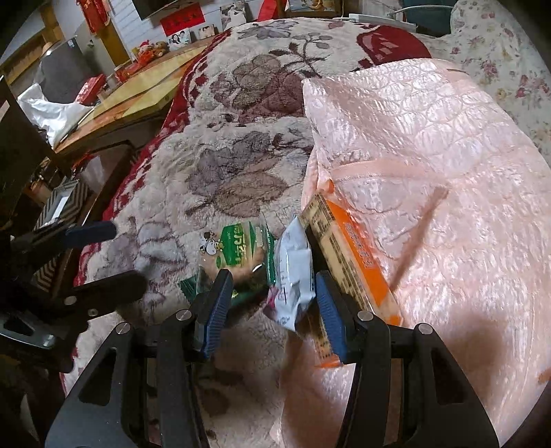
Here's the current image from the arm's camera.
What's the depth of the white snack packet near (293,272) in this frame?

around 0.116 m

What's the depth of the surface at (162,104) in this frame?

around 0.410 m

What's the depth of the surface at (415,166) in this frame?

around 0.111 m

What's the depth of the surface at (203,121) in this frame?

around 0.331 m

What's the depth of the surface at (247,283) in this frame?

around 0.152 m

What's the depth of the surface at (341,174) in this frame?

around 0.119 m

